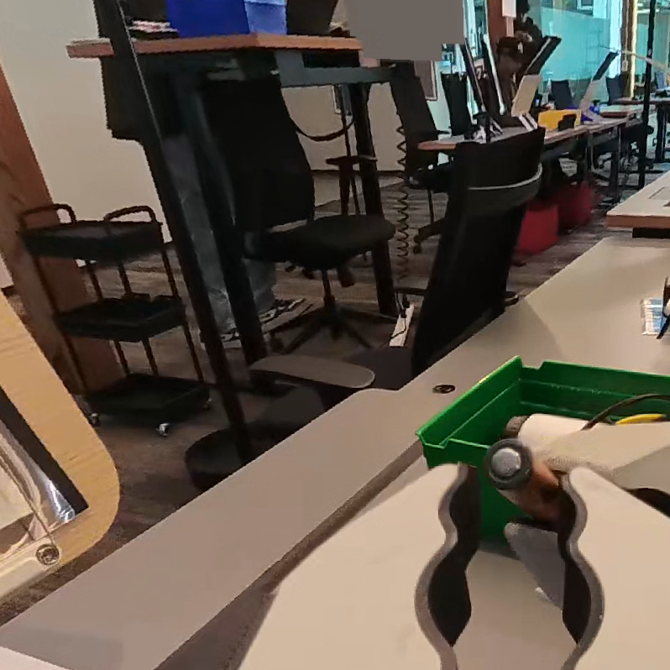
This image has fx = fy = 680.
what is distance of the grey table at pixel (240, 552) to the camera
Use a full sentence.
=> The grey table at pixel (240, 552) sits 0.637 metres from the camera.
What's the distance to the battery at pixel (523, 473) from the camera position? Use a full sentence.
=> In this image, the depth of the battery at pixel (523, 473) is roughly 0.121 metres.
Estimate the camera's range to the point at (131, 348). Use a full sentence.
=> The distance from the camera to the point at (131, 348) is 3.743 metres.
Which one is farther, camera-wise: the point at (404, 472) or the point at (358, 604)? Use a full sentence.
=> Between the point at (404, 472) and the point at (358, 604), the one lying at greater depth is the point at (404, 472).
How far is the point at (112, 94) from me, looking through this camera? Use a full sentence.
=> The depth of the point at (112, 94) is 3.252 metres.
Camera-to-point at (332, 636) range? Use a full sentence.
=> In camera coordinates, the point at (332, 636) has a depth of 0.082 metres.
Between the point at (395, 624) and the point at (389, 528), which is further from where the shot was taken? Use a full sentence.
=> As for the point at (389, 528) and the point at (395, 624), the farther away is the point at (389, 528).
